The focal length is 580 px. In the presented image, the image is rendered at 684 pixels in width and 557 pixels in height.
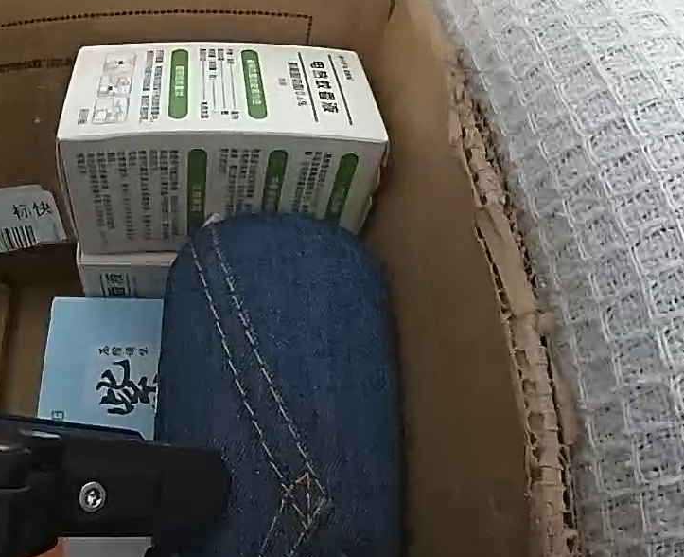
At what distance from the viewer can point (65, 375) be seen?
5.69 inches

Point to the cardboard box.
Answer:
(451,359)

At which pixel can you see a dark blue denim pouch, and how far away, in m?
(280,339), 0.129 m

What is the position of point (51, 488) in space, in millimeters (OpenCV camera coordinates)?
(-41, 28, 71)

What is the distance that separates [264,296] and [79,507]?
2.68 inches

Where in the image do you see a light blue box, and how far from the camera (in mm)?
(99, 350), 151 mm

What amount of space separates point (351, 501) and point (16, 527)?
73mm

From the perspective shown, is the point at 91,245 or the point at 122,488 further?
the point at 91,245

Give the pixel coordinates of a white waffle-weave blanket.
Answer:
[677,245]

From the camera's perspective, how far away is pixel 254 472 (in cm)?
11.5

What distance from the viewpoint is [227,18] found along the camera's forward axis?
0.508ft

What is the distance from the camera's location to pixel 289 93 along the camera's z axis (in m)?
0.145

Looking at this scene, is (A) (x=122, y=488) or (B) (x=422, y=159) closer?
(A) (x=122, y=488)

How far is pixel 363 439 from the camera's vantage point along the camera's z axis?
0.124 meters

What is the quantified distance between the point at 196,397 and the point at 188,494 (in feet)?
0.091

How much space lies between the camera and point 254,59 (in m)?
0.152

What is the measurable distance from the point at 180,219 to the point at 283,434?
6.5 centimetres

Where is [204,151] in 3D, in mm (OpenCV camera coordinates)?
(-31, -31, 135)

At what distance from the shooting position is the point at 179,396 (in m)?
0.125

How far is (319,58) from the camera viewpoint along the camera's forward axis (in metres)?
0.158
